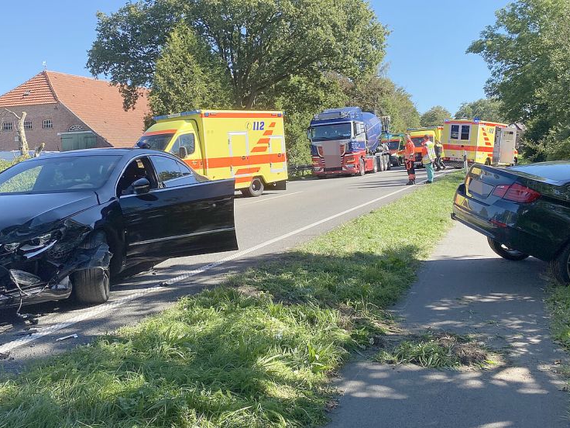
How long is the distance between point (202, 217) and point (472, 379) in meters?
3.84

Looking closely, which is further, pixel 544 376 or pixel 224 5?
pixel 224 5

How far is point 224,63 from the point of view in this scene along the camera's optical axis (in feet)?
102

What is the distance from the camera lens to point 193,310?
16.4 ft

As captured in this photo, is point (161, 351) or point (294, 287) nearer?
point (161, 351)

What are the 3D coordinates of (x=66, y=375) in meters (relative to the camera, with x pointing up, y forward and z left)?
(-1.02, 3.50, 1.38)

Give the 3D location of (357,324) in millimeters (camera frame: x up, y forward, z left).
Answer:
(-1019, 5078, -669)

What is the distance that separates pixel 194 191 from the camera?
6.78 metres

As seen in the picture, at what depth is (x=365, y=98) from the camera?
53.3 metres

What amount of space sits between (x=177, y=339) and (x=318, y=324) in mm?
1317

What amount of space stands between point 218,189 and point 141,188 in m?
1.09

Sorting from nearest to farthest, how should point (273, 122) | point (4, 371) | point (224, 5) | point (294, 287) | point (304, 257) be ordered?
1. point (4, 371)
2. point (294, 287)
3. point (304, 257)
4. point (273, 122)
5. point (224, 5)

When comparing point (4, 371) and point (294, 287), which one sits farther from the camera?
point (294, 287)

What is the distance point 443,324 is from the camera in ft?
17.1

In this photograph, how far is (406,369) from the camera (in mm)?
4220

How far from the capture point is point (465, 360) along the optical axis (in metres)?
4.32

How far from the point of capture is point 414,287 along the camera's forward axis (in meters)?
6.57

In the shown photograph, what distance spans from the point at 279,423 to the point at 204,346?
1.05 m

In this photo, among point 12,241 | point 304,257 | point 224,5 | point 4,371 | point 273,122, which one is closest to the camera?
point 4,371

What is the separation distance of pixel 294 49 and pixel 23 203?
26.4 m

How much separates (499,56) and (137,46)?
28.0 m

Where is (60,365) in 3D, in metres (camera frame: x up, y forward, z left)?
(-1.01, 3.70, 1.50)

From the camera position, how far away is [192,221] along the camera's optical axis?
6705mm
